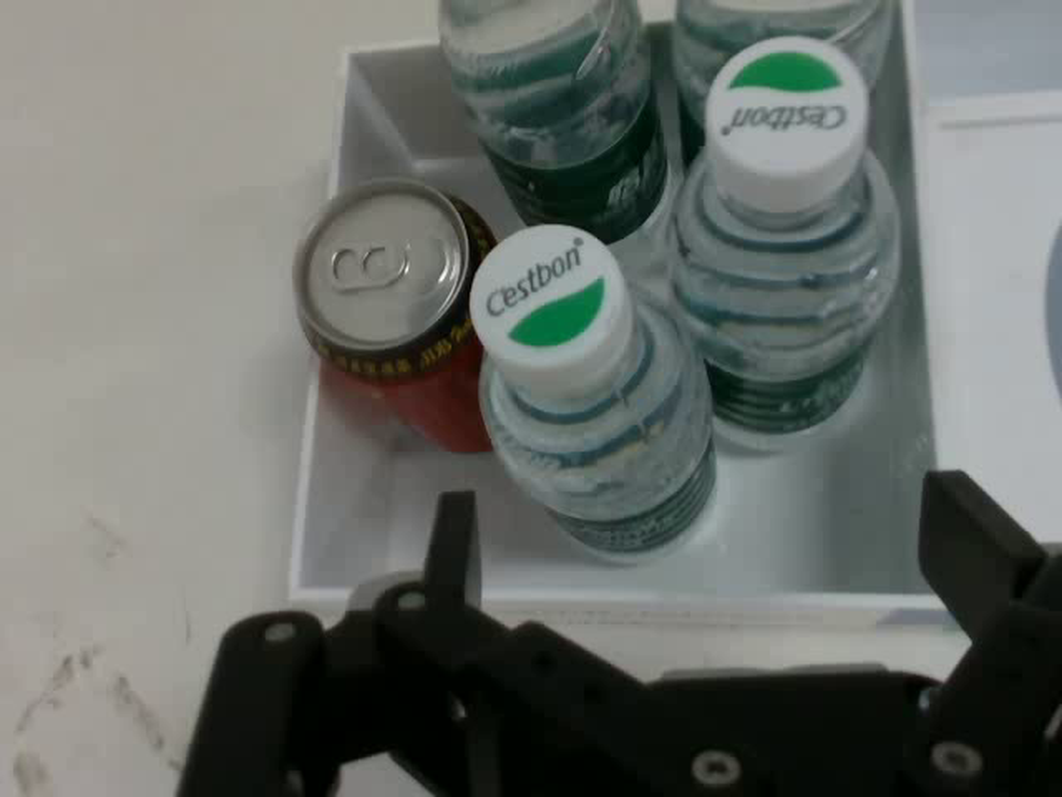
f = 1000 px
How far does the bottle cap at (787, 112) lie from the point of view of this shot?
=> Its depth is about 20.1 centimeters.
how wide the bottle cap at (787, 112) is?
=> roughly 3.1 centimeters
